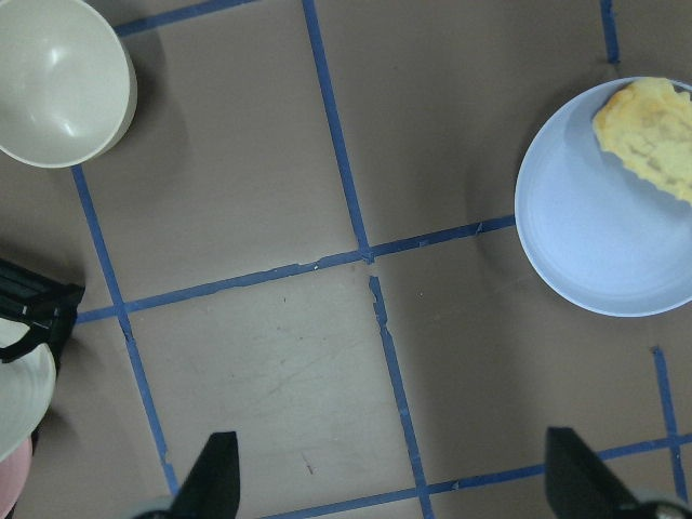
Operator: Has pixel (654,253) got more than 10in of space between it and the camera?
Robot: Yes.
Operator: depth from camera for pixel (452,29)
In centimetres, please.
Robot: Pixel (452,29) sits about 42.9cm away.
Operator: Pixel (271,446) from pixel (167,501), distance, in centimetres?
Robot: roughly 12.4cm
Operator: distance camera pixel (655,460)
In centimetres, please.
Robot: Close to 47.5cm.
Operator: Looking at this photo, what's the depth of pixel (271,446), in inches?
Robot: Pixel (271,446) sits about 19.3in away.
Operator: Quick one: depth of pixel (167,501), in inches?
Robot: Estimated at 19.8in.
